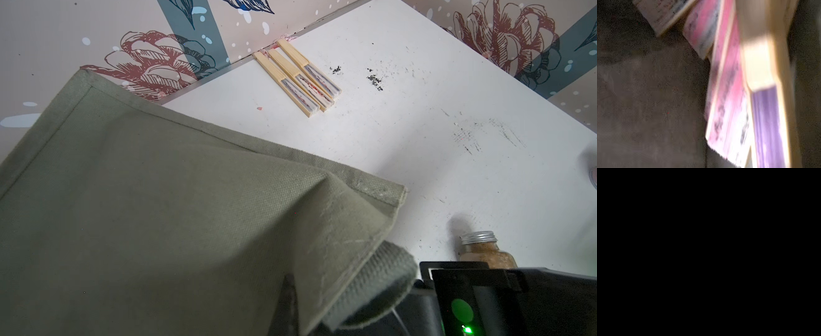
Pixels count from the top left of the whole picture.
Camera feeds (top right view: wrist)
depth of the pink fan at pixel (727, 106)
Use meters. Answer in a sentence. Relative to the camera, the pink fan at pixel (727, 106) sits at a depth of 0.153 m.
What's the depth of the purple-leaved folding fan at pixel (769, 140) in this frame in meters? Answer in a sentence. The distance from the camera to the purple-leaved folding fan at pixel (769, 140) is 0.091 m.
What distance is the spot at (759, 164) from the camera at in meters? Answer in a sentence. The spot at (759, 164) has a depth from the camera of 0.098 m.
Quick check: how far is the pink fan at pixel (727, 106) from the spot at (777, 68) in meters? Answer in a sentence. Measured point to point, the pink fan at pixel (727, 106) and the spot at (777, 68) are 0.068 m apart.
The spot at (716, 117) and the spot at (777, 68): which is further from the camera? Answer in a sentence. Of the two, the spot at (716, 117) and the spot at (777, 68), the farther is the spot at (716, 117).
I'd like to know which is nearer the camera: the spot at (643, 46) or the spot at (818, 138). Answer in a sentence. Comparing the spot at (643, 46) with the spot at (818, 138), the nearer to the camera is the spot at (818, 138).
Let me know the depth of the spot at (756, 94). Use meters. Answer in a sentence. The picture puts the spot at (756, 94) at a depth of 0.102 m.
